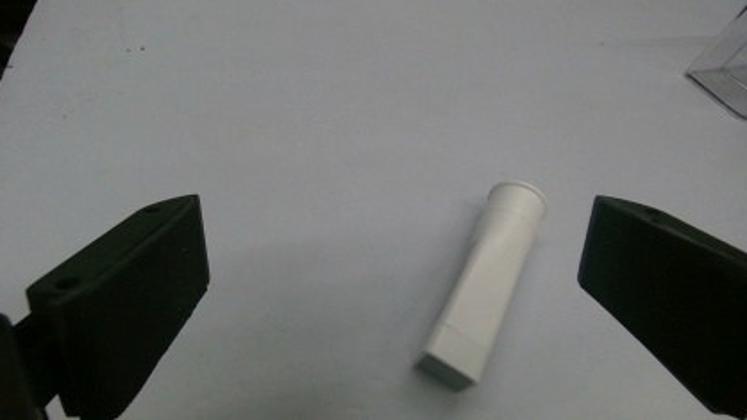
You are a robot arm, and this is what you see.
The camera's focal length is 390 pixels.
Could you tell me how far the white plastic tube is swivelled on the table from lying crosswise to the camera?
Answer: 61 degrees
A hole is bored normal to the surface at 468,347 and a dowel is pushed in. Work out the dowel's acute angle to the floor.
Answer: 86 degrees
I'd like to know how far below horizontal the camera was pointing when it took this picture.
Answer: 52 degrees
